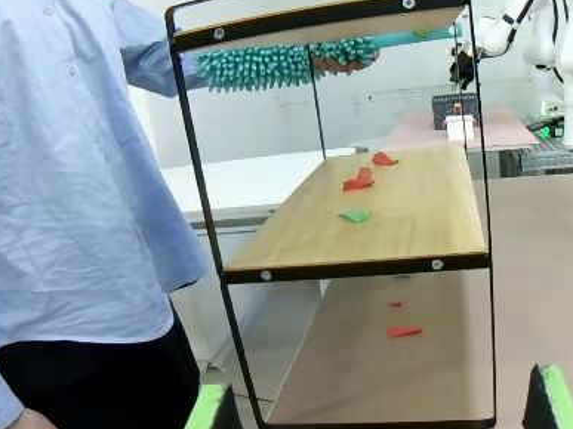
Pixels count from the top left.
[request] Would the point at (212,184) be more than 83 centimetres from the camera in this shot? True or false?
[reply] true
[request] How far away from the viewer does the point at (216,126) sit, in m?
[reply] around 2.581 metres
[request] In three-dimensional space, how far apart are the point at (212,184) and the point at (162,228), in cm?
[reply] around 78.0 centimetres
